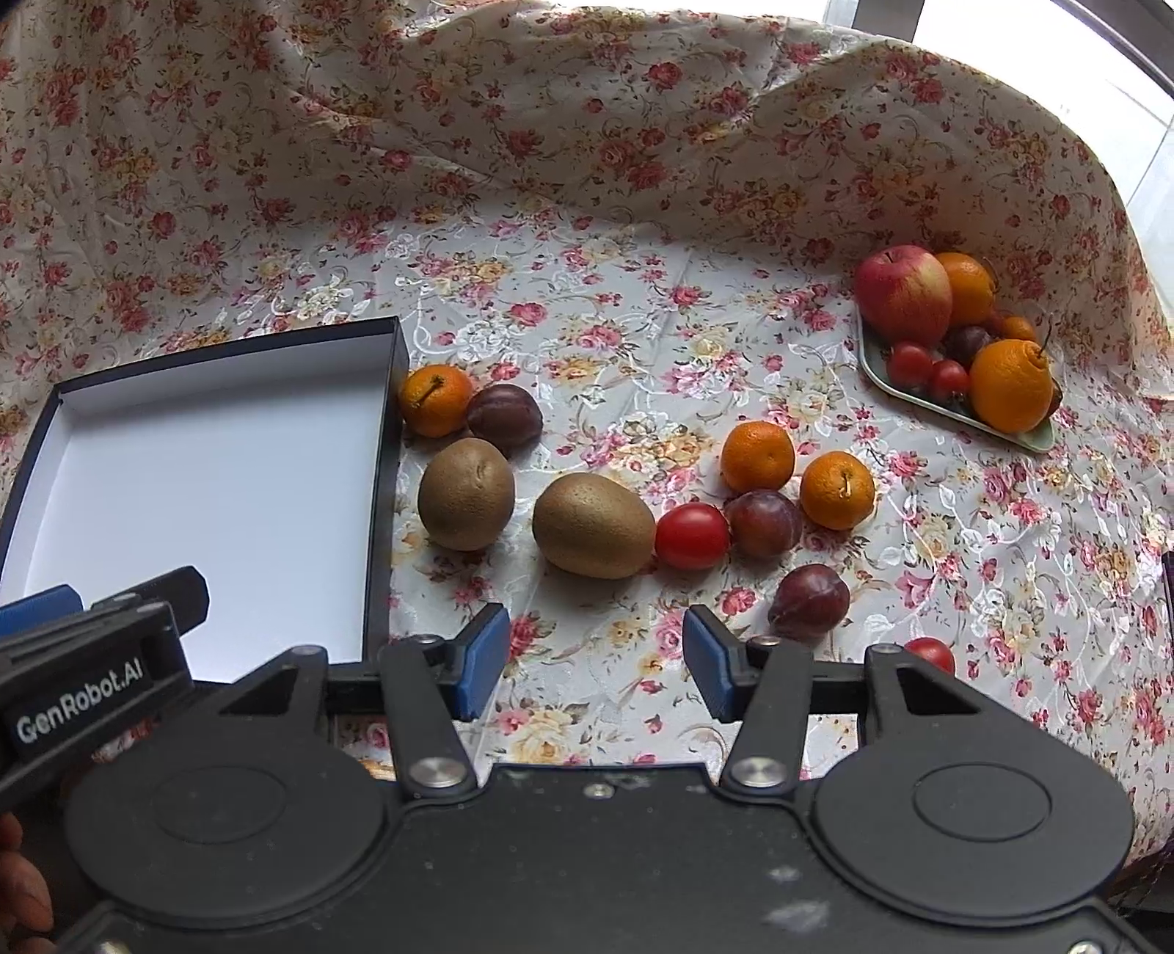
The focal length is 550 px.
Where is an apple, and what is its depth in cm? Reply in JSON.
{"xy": [903, 294], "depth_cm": 30.9}
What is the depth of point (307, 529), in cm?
26.2
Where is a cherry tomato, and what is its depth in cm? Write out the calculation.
Pixel: (692, 536)
Edges: (692, 502), (692, 571)
Size in the image = 571 − 502 = 69 px
Real size ≈ 3.3 cm
Depth = focal length × real size ÷ size in the image = 550 × 3.3 ÷ 69 = 26.3 cm
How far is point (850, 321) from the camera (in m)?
0.37
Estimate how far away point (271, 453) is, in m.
0.28
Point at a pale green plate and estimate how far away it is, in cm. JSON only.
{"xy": [903, 397], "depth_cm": 32.4}
